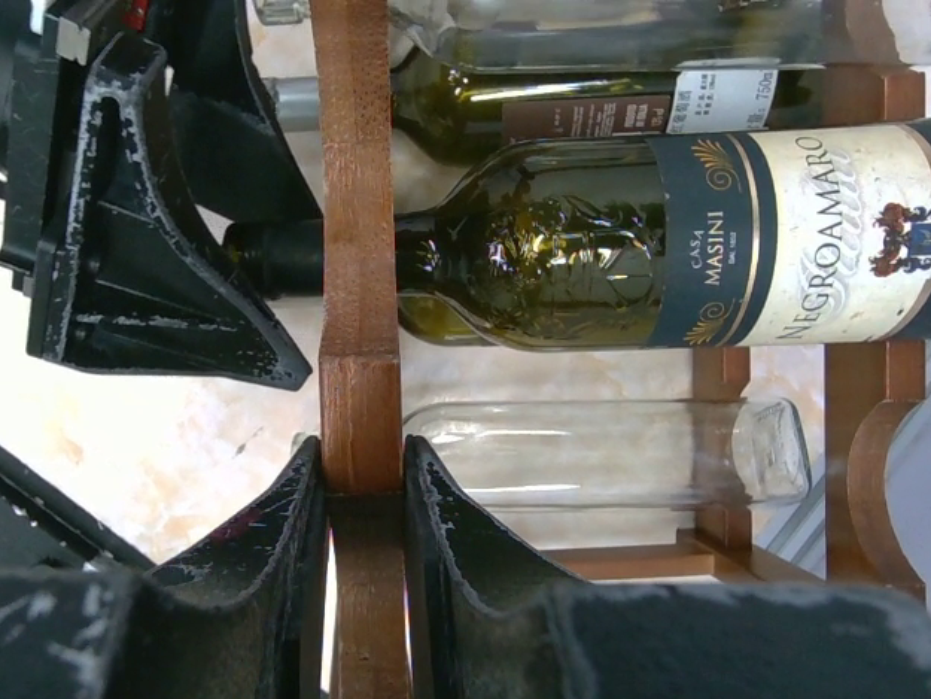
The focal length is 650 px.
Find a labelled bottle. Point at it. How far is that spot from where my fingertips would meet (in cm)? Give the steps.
Where the fingertips would meet: at (370, 451), depth ≈ 14.9 cm
Labelled bottle: at (806, 237), depth ≈ 19.1 cm
Forward = object depth - fingertip depth = 19.1 - 14.9 = 4.2 cm
Right of the fingertips ≈ 13.0 cm
Down from the fingertips ≈ -5.8 cm
Straight-line distance = sqrt(forward^2 + right^2 + down^2) = sqrt(4.2^2 + 13.0^2 + (-5.8)^2) = 14.8 cm
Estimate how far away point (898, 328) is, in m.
0.208
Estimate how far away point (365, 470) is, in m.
0.133
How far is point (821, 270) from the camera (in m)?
0.193
